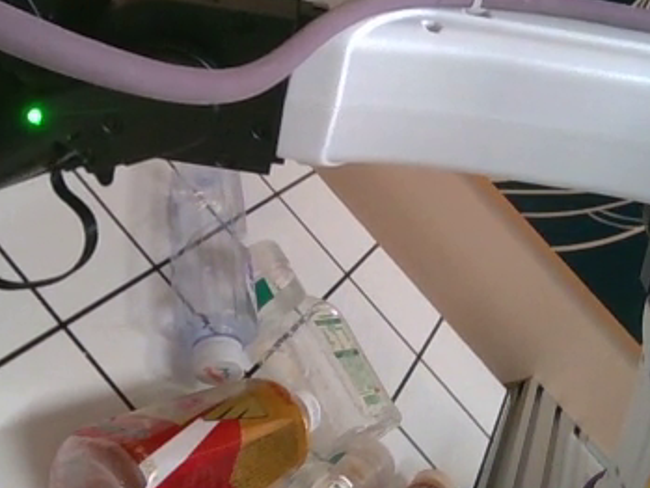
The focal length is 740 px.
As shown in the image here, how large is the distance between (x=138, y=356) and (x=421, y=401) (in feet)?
0.93

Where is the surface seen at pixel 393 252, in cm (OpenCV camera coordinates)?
(7.6, 0.9, 83.8)

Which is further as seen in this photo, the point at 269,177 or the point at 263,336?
the point at 269,177

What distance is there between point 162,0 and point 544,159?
0.436 feet

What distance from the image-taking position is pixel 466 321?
83.6 cm

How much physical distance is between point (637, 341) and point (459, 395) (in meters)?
0.21

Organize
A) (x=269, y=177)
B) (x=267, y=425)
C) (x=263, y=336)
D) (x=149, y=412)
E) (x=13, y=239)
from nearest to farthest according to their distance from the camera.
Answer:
(x=149, y=412) < (x=267, y=425) < (x=13, y=239) < (x=263, y=336) < (x=269, y=177)

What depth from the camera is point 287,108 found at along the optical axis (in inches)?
9.09

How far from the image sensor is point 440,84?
23.2cm

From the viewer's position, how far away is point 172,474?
13.00 inches

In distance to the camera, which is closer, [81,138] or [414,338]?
[81,138]

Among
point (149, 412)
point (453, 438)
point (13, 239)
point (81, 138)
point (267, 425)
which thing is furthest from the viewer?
point (453, 438)

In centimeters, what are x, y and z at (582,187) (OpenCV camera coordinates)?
(8.7, -1.9, 25.8)

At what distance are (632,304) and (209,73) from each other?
0.68 metres

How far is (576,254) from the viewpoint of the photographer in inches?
30.35

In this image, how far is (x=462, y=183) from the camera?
2.587 ft

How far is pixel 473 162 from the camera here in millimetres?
252

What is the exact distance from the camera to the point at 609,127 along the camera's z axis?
0.24 meters

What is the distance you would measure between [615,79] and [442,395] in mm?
486

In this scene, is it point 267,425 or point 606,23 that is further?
point 267,425

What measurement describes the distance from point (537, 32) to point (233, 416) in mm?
247

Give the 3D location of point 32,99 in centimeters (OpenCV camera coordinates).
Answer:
(-9.3, -4.6, 22.7)

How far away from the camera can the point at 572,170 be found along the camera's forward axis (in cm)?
25.3
